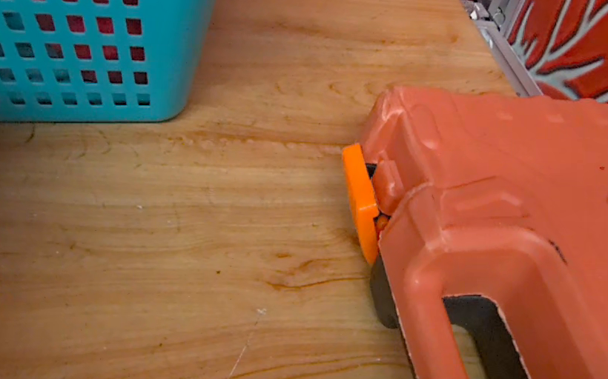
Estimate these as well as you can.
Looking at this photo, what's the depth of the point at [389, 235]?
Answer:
In camera coordinates, the point at [389, 235] has a depth of 18.4 centimetres.
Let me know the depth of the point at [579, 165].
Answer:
The point at [579, 165] lies at roughly 20.2 centimetres from the camera.
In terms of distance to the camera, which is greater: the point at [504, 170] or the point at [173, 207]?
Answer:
Between the point at [504, 170] and the point at [173, 207], the greater distance from the camera belongs to the point at [173, 207].
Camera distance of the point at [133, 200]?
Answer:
The depth of the point at [133, 200] is 22.9 centimetres.
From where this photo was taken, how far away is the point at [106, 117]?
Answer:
Seen from the camera, the point at [106, 117] lies at a depth of 25.1 centimetres.
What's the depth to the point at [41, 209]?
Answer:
Measured from the camera, the point at [41, 209] is 21.8 centimetres away.
